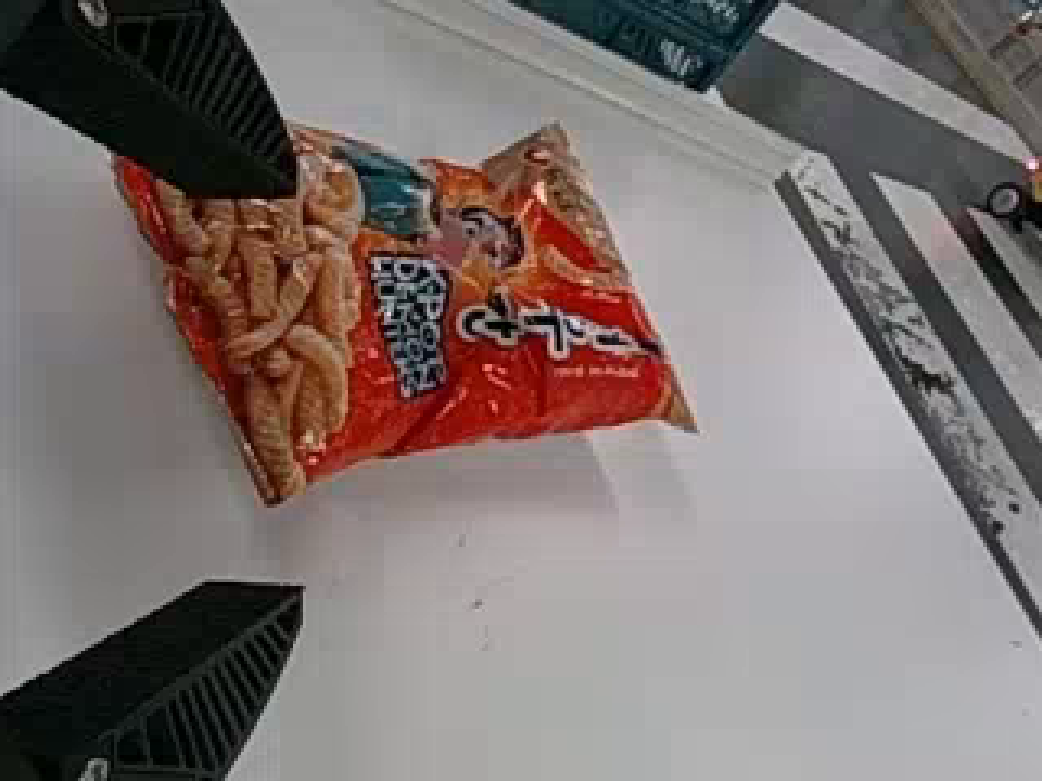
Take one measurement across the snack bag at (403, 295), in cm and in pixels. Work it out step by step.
Real size ≈ 11.5 cm
Endpoints: (378, 152), (431, 447)
Size in the image = sqrt((431 - 378)^2 + (447 - 152)^2) = 300 px
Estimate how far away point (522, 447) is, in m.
0.311
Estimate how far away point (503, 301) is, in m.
0.272
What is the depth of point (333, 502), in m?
0.251
